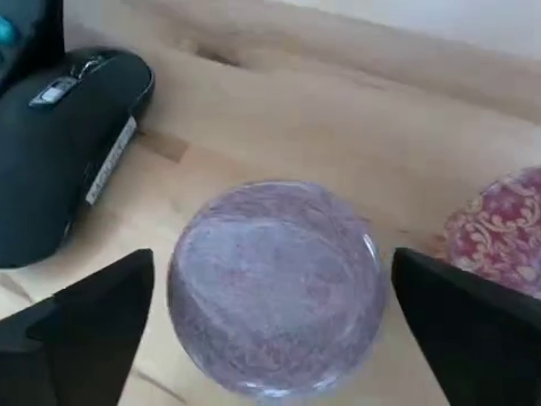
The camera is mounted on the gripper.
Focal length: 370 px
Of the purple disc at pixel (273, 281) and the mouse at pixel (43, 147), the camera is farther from the mouse.
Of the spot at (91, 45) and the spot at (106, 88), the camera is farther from the spot at (91, 45).
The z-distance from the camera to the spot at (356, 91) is 16.2cm.
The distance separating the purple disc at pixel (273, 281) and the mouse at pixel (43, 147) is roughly 11.5cm.
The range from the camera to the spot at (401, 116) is 15.5cm.
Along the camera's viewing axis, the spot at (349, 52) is 17.2cm out.
